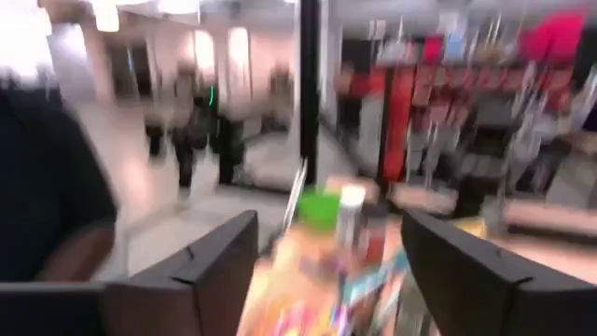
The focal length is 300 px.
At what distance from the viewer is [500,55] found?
1892mm

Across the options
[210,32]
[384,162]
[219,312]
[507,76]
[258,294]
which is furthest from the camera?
[210,32]

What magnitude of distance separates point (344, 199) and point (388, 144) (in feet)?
7.252

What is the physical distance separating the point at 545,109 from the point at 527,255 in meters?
1.800

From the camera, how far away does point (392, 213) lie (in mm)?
701

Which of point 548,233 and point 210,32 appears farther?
point 210,32

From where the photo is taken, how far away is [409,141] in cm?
242.2

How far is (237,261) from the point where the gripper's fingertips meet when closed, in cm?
3.9

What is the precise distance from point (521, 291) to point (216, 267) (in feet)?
0.202

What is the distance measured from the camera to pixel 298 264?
537mm

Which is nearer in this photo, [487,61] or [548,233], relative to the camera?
[548,233]

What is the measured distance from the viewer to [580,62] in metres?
1.760

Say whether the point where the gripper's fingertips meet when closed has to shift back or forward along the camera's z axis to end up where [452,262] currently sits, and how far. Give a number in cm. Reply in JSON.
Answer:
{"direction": "back", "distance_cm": 3.3}

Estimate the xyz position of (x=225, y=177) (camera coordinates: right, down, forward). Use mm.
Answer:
(-209, 23, 845)

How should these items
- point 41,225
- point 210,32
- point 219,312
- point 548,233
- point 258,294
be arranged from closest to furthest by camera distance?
point 219,312 → point 258,294 → point 41,225 → point 548,233 → point 210,32

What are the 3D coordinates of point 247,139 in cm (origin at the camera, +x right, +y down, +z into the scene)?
(-14.7, -8.5, 85.4)

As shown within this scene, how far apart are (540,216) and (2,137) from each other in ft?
3.300

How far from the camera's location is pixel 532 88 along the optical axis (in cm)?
184.1

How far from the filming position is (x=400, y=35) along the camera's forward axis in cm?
242.5

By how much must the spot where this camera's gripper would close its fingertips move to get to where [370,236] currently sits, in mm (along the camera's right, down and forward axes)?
(112, 97, 415)

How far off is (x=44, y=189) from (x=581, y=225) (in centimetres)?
103.2

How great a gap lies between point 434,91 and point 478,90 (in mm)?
295

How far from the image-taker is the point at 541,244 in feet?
1.919

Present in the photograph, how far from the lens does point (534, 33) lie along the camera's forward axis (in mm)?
1780

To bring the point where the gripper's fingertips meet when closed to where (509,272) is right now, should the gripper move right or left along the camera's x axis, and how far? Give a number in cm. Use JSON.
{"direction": "right", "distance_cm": 3.3}

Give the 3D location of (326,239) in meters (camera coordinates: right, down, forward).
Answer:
(0.055, 0.141, 0.615)

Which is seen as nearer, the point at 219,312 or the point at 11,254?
the point at 219,312
